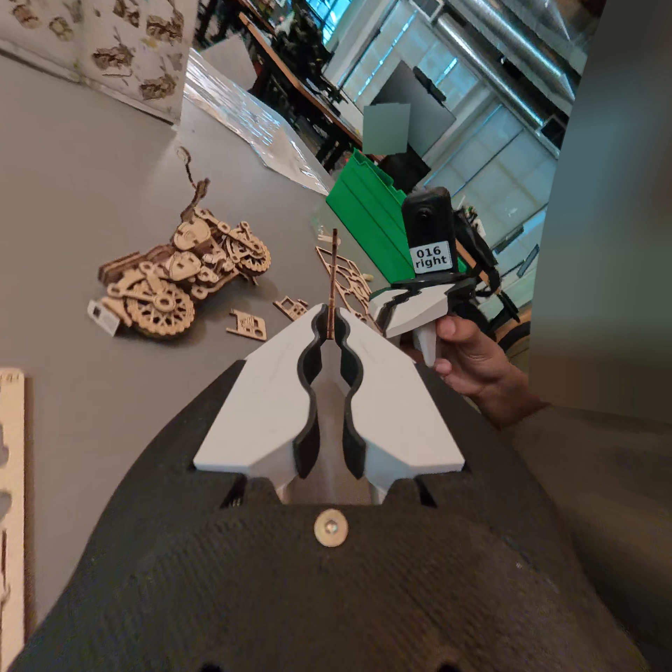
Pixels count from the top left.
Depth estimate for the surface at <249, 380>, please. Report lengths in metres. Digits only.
0.09

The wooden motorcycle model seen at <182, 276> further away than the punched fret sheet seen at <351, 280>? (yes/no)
no

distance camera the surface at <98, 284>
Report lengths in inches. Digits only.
6

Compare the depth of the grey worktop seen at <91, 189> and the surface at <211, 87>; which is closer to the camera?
grey worktop seen at <91, 189>

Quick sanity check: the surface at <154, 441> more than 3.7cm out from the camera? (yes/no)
yes

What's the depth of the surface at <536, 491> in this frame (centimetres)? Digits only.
6

